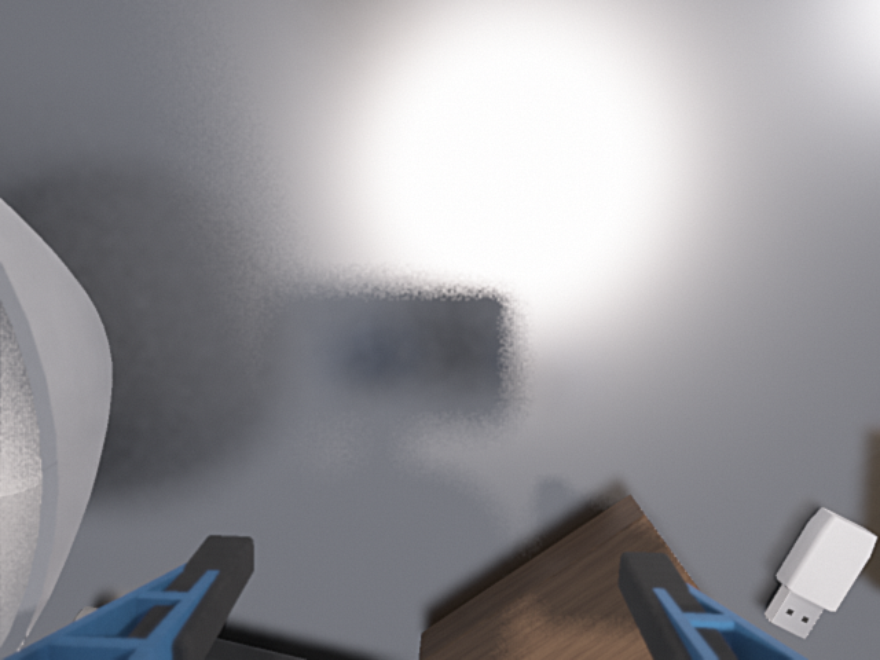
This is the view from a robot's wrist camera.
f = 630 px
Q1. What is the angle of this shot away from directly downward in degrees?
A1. 7 deg

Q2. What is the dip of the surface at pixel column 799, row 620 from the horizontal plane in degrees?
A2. 0 deg

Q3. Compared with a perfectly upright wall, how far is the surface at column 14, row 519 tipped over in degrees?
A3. 27 deg

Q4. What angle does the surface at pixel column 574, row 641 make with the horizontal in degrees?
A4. 0 deg

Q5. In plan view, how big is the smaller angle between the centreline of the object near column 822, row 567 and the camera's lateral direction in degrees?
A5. 64 deg

